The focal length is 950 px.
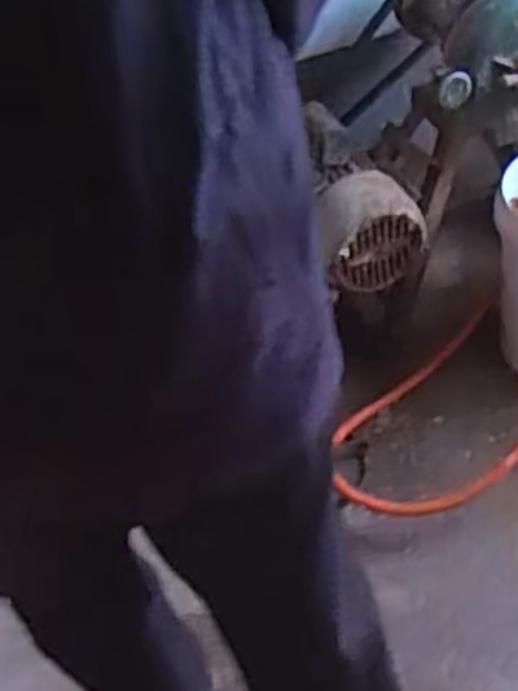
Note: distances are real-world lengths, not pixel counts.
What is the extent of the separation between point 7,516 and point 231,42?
2.183ft

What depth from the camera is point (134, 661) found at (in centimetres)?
113.5

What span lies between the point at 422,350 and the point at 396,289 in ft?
0.394

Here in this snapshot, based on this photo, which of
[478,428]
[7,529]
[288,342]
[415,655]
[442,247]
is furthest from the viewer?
[442,247]

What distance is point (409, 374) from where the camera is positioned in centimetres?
170.0

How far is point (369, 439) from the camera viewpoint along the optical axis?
166.5 centimetres

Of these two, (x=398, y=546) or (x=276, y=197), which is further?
(x=398, y=546)

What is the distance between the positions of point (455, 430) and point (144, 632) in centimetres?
75.0

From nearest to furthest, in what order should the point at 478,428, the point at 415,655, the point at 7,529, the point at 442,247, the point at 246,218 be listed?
the point at 246,218, the point at 7,529, the point at 415,655, the point at 478,428, the point at 442,247

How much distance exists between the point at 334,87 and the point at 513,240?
45.2 cm

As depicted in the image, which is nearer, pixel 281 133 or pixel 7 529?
pixel 281 133

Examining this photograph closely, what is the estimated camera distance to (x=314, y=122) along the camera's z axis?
1.550 m

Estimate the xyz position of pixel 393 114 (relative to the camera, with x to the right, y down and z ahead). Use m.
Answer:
(0.252, -0.435, 1.761)

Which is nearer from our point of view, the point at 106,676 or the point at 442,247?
the point at 106,676

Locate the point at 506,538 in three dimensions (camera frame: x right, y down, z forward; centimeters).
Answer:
(39.1, 30.5, 148.8)

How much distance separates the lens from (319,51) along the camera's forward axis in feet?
5.620

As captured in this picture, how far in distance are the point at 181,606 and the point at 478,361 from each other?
0.714 metres

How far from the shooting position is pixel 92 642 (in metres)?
1.138

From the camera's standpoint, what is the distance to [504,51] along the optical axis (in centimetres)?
141.6

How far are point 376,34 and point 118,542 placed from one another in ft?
3.406

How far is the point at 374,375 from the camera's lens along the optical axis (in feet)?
5.560

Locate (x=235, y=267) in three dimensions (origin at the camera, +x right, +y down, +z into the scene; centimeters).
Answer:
(-1.6, -5.2, 63.1)

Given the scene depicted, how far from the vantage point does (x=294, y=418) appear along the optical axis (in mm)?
772
